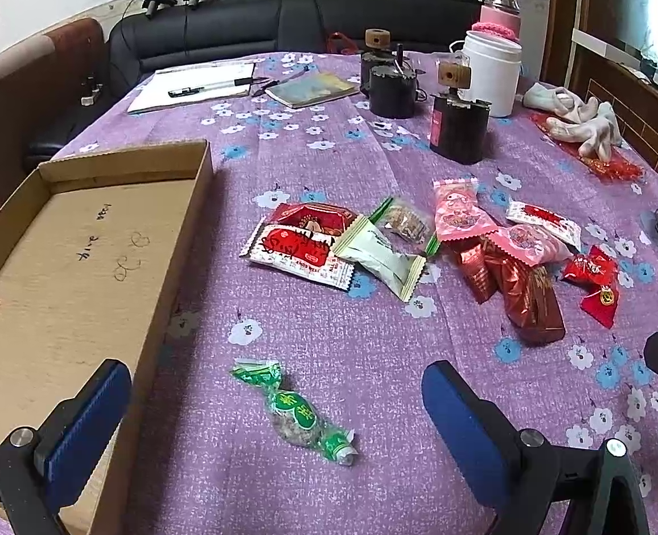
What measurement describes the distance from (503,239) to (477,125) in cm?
15.2

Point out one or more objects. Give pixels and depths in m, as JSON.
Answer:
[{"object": "tabletop", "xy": [397, 522], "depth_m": 0.126}, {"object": "green candy", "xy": [295, 411], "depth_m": 0.146}, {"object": "empty cardboard tray", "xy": [44, 277], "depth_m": 0.208}]

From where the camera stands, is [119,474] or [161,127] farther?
[161,127]

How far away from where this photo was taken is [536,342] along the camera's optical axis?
19.2cm

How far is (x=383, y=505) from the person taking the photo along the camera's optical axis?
0.434 ft

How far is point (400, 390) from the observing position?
0.174m

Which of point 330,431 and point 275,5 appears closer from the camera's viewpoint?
point 330,431

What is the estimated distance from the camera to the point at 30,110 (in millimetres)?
881

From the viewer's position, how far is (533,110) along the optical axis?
1.425 ft

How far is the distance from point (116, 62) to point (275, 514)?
1.704 meters

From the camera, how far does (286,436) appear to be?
0.147 metres

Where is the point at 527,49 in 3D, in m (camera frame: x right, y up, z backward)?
(1.027, 1.036, -1.271)

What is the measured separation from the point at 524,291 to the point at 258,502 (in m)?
0.182

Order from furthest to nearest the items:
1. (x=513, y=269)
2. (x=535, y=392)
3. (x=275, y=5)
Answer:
(x=275, y=5) > (x=513, y=269) > (x=535, y=392)

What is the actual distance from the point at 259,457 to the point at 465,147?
30.9 cm

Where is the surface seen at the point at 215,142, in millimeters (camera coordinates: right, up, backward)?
(-118, 134, -342)

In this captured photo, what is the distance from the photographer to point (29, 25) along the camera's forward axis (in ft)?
3.469

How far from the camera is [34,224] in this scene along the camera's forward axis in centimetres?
25.2
